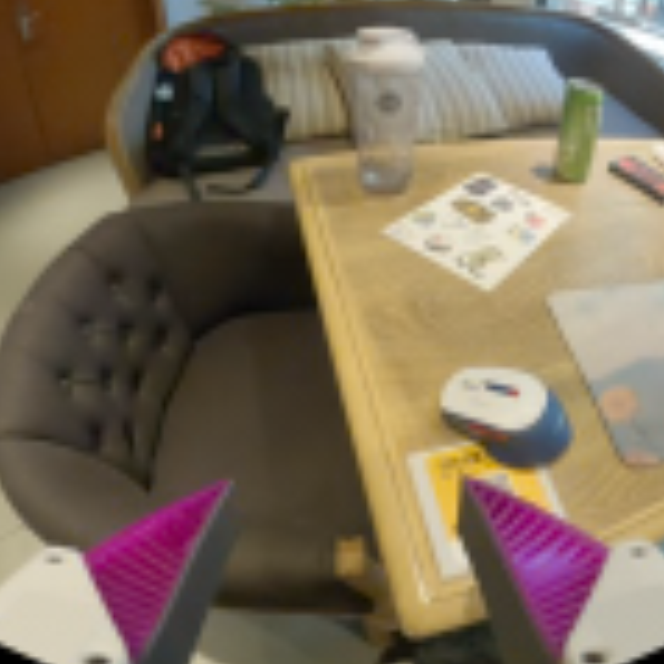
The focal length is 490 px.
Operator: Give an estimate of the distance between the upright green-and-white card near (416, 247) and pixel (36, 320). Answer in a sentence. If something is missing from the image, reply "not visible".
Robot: not visible
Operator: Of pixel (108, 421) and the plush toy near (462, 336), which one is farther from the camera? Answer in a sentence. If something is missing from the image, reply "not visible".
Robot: not visible
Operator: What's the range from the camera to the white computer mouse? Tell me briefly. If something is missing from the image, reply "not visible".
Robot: 34.9 cm, roughly.
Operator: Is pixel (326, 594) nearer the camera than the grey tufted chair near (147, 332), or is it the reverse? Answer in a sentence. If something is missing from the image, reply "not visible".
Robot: Pixel (326, 594) sits closer.
